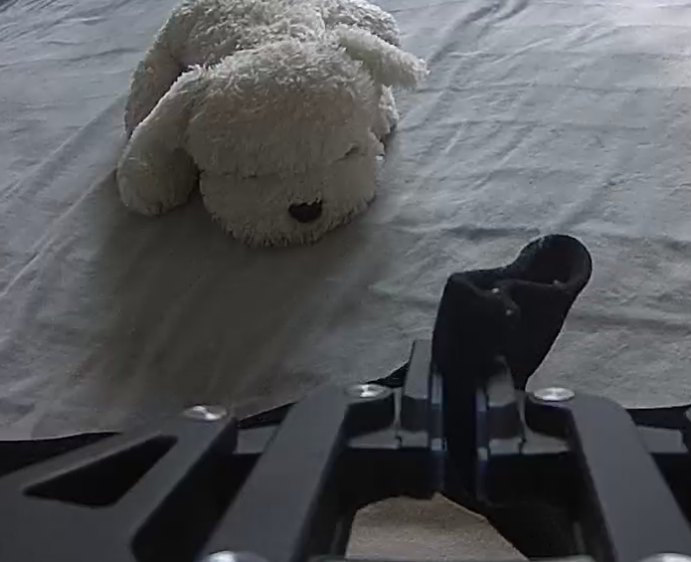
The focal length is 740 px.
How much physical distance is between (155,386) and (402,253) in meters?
0.161

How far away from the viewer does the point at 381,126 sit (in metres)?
0.525

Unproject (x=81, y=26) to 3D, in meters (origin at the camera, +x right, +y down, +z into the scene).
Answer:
(-0.373, -0.334, 0.932)

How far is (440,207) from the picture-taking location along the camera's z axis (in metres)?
0.460

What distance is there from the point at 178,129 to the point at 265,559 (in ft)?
1.365

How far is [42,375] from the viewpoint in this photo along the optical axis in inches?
16.58

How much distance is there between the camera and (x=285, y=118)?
1.377ft

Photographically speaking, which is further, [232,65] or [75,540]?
[232,65]

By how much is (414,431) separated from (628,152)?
1.349 ft

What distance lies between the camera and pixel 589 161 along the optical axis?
0.457 m

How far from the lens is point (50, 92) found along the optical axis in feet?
2.508

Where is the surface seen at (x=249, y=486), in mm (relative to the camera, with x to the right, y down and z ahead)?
(-11, 22, 77)

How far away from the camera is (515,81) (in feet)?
1.827

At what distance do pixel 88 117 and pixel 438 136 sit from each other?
1.174 feet

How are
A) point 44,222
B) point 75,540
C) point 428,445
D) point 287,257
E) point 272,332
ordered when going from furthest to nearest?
1. point 44,222
2. point 287,257
3. point 272,332
4. point 428,445
5. point 75,540

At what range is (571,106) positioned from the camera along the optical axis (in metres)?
0.512

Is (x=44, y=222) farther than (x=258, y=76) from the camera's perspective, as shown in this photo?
Yes

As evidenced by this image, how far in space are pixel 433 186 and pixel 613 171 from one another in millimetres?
118

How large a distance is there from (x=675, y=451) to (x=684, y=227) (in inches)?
13.87

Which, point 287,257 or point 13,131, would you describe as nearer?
point 287,257

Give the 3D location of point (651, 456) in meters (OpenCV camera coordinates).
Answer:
(0.035, 0.022, 0.081)

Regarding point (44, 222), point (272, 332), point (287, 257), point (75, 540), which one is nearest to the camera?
point (75, 540)

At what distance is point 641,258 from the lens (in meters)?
0.383
